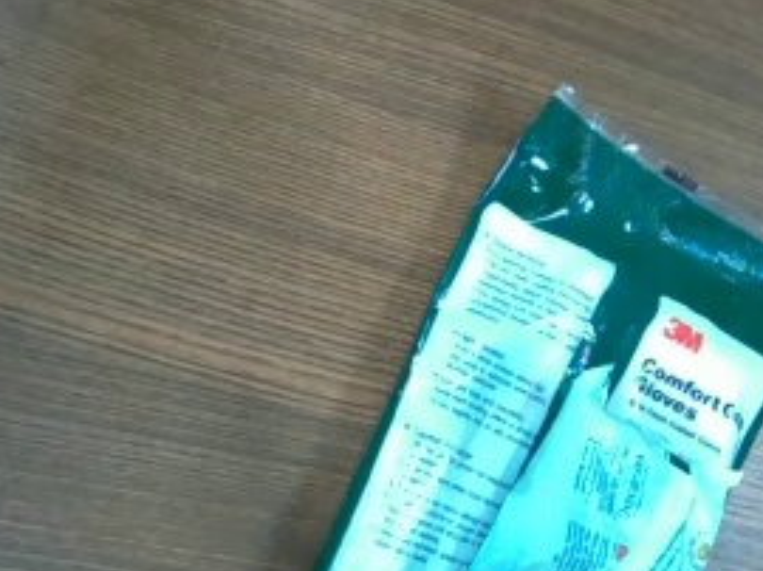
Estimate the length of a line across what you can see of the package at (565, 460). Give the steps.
Physical size ≈ 11.3 cm
Endpoints: (400, 387), (715, 527)
Size in pixels = √((715 - 400)² + (527 - 387)²) = 345 px
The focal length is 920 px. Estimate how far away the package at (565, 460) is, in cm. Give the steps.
Depth = focal length × physical size / size in pixels = 920 × 11.3 / 345 = 30.1 cm
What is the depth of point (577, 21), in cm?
33.1
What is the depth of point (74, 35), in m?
0.282
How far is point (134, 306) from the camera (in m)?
0.283
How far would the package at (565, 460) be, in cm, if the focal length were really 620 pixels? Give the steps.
Depth = focal length × physical size / size in pixels = 620 × 11.3 / 345 = 20.3 cm
